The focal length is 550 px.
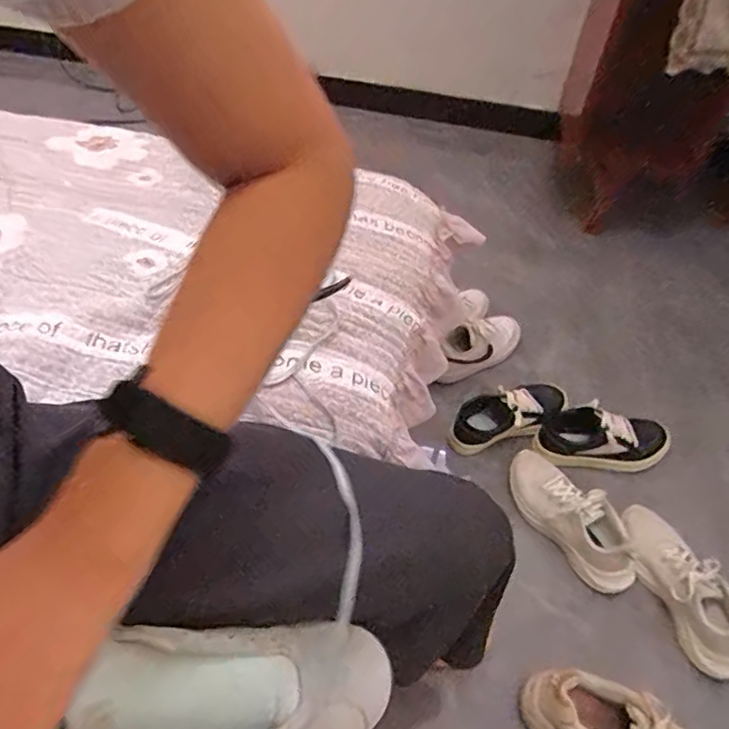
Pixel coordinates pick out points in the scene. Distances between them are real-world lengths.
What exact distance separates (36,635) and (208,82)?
0.226 m

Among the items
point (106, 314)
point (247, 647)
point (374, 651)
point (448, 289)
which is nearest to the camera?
point (247, 647)

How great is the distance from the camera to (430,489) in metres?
0.443

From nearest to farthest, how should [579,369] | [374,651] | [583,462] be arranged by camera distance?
1. [374,651]
2. [583,462]
3. [579,369]

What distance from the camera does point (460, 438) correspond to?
1.013 metres

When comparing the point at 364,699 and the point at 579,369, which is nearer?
the point at 364,699

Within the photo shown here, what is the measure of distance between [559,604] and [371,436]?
0.534m

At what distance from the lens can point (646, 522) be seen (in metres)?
0.922

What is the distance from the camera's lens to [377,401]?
55.7 cm

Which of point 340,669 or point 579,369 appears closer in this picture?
point 340,669

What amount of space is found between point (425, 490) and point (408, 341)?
0.747ft

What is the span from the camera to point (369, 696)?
0.349 metres

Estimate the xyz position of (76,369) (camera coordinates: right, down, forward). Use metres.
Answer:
(-0.277, 0.005, 0.525)

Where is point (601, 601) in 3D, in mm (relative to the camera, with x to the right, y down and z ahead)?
(368, 368, 847)

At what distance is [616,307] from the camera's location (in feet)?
4.173

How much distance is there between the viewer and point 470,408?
1.022 meters

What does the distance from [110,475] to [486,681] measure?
0.716 meters

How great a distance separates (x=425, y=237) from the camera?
28.73 inches

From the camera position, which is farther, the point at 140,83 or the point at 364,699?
the point at 364,699

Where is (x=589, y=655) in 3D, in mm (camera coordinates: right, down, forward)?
(330, 427, 802)

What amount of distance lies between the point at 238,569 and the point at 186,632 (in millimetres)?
44

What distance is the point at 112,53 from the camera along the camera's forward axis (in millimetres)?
216

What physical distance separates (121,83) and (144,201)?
1.731ft
